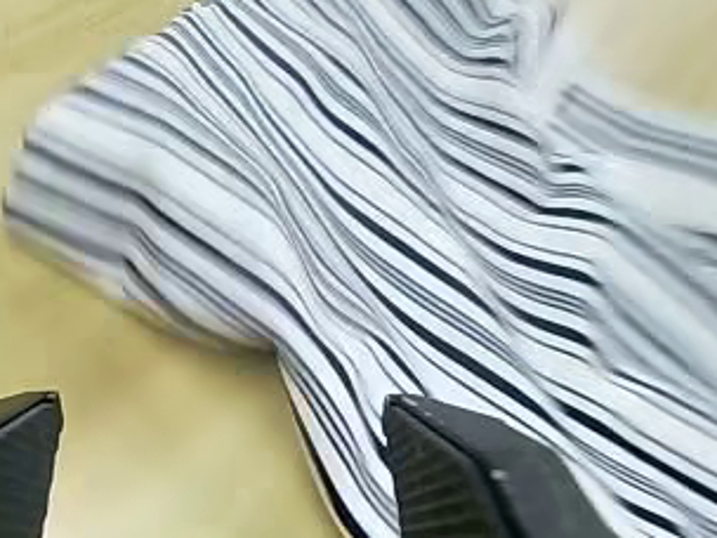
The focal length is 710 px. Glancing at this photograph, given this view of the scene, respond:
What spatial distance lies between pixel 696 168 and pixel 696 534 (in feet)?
0.51

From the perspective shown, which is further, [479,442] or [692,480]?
[692,480]

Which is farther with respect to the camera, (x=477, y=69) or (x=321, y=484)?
(x=477, y=69)

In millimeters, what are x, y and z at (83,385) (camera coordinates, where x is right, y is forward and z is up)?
(-67, 165, -28)

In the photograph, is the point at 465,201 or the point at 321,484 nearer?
the point at 321,484

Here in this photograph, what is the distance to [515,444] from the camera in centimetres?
7.6

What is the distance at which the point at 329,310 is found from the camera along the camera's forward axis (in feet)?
0.66

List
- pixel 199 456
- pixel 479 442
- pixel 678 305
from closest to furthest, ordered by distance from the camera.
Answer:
pixel 479 442 → pixel 199 456 → pixel 678 305

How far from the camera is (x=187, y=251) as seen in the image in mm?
187

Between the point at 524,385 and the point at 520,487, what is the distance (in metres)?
0.15

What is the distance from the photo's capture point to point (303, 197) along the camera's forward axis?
22.0 cm

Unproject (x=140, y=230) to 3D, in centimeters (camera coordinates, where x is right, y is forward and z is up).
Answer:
(-5.8, 18.8, 1.1)

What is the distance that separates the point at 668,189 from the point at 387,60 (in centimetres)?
11.2

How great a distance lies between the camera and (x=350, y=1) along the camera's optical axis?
0.902ft

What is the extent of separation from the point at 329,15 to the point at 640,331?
0.15 metres

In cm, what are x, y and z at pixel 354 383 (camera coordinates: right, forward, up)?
(-0.1, 18.8, -3.0)

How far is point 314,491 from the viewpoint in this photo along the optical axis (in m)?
0.17

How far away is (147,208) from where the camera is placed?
19.0 centimetres

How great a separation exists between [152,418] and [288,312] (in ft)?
0.15

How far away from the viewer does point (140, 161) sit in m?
0.20

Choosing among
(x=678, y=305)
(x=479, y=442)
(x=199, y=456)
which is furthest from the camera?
(x=678, y=305)

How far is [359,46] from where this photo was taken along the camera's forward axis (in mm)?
267

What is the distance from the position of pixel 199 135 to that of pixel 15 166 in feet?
0.18
